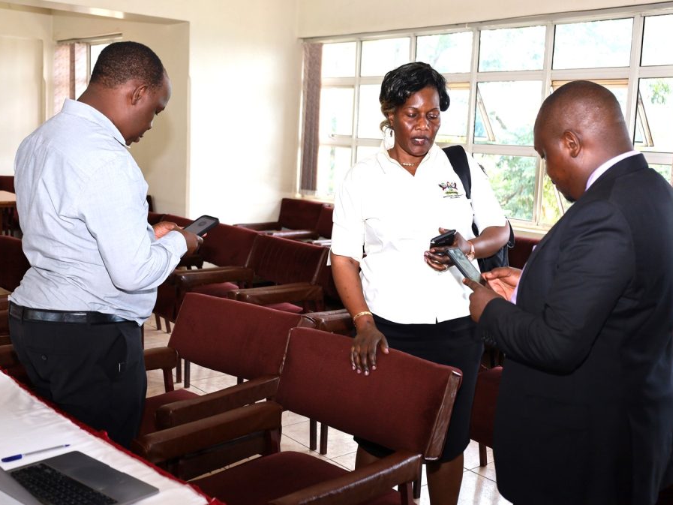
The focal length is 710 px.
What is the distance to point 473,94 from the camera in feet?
22.3

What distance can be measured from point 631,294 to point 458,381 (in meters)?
0.69

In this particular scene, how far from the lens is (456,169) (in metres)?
2.36

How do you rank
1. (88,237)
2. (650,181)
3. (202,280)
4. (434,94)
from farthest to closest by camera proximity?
(202,280) > (434,94) > (88,237) > (650,181)

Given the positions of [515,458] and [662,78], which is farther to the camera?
[662,78]

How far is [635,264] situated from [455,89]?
5.99 m

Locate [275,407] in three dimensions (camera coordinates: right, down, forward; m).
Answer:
(-0.20, 0.51, 2.31)

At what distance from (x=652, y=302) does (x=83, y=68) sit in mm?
10279

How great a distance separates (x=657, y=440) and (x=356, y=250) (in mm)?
1114

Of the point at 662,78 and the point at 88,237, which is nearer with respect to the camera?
the point at 88,237

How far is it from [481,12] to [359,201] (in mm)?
4865

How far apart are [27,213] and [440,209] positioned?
123 cm

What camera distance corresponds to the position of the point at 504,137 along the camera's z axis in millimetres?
6615

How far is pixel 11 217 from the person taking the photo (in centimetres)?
894

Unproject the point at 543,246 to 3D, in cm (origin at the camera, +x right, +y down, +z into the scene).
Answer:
(42, -1, 144)

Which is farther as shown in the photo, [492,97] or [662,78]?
[492,97]

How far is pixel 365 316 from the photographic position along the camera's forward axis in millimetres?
2224

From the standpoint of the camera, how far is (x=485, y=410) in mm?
2912

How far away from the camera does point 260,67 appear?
8227 millimetres

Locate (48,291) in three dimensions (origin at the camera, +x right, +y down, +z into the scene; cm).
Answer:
(-75, 10, 185)

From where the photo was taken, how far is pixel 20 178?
187 cm

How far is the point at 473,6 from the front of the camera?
658 cm

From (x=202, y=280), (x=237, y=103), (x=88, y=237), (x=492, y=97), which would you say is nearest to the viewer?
(x=88, y=237)
